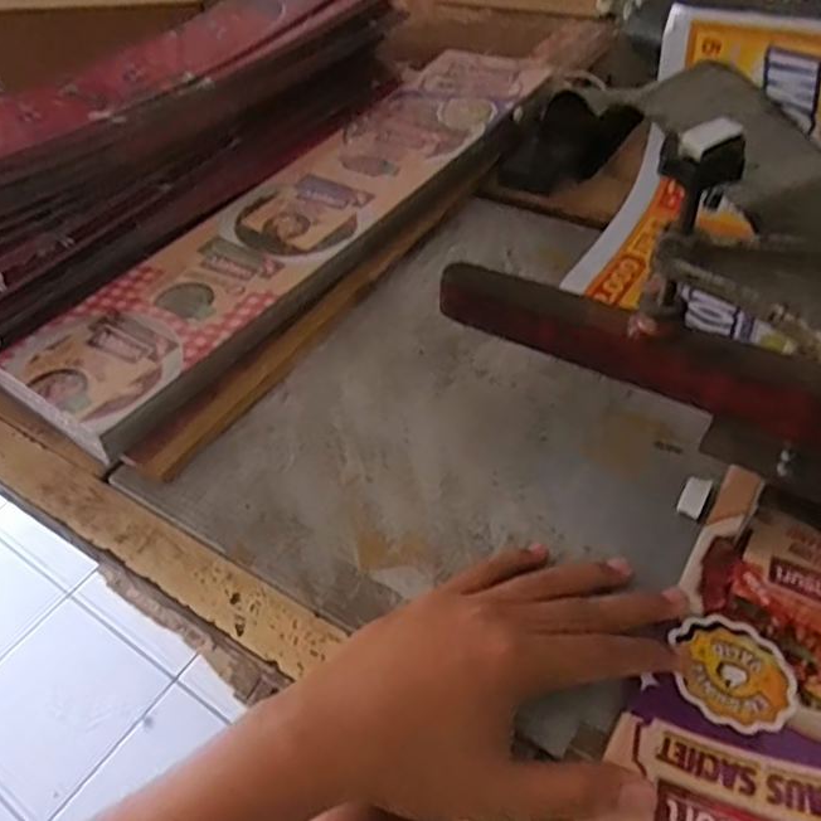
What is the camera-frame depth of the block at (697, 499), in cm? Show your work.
Edges: (704, 478), (687, 518)
True size across the view ≈ 2.4 cm
Size in the image = √((704 - 687)² + (518 - 478)²) = 43 px
Focal length ≈ 730 px
Distance = focal length · true size / size in the image = 730 · 2.4 / 43 = 40.7 cm
